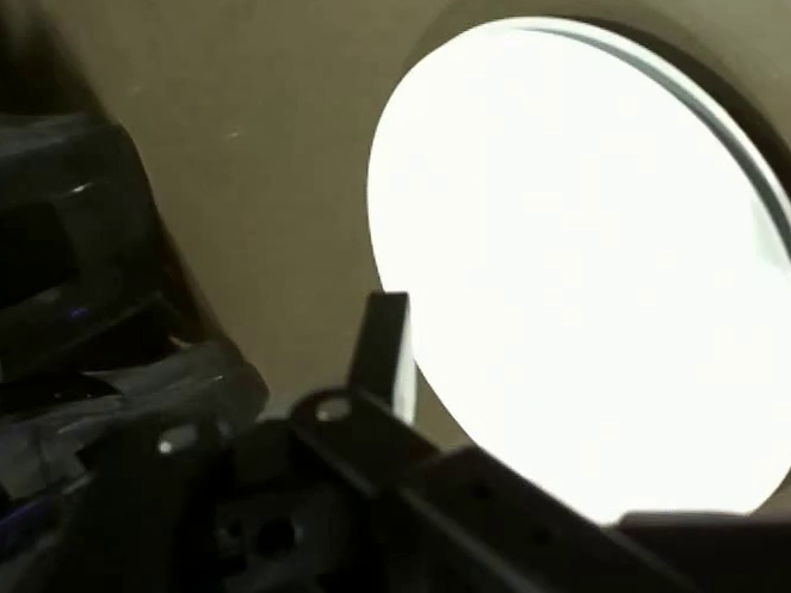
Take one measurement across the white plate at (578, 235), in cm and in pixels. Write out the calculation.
Actual size ~ 19.6 cm
Edge pixels: (415, 65), (767, 496)
Size in pixels = sqrt((767 - 415)**2 + (496 - 65)**2) = 556 px
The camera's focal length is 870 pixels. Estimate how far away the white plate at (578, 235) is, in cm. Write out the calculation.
Depth = focal length * actual size / size in pixels = 870 * 19.6 / 556 = 30.7 cm
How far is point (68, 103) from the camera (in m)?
0.633
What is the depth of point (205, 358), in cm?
59.1
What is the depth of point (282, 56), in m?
0.430
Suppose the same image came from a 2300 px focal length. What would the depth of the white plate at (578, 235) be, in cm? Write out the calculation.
Depth = focal length * actual size / size in pixels = 2300 * 19.6 / 556 = 81.1 cm
